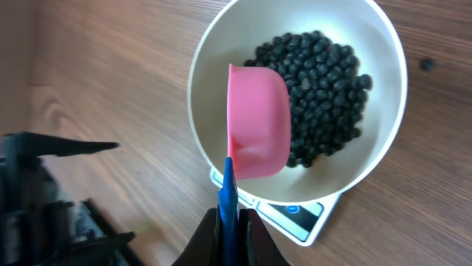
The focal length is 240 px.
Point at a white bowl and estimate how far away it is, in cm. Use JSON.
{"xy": [351, 21], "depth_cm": 17.3}
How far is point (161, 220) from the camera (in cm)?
42.5
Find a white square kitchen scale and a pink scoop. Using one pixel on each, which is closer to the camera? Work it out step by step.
White square kitchen scale: pixel (299, 221), depth: about 26.3 cm
Pink scoop: pixel (258, 93), depth: about 13.4 cm
Comparison: 13.4 < 26.3
Closer: pink scoop
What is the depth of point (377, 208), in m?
0.237
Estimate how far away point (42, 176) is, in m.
0.242
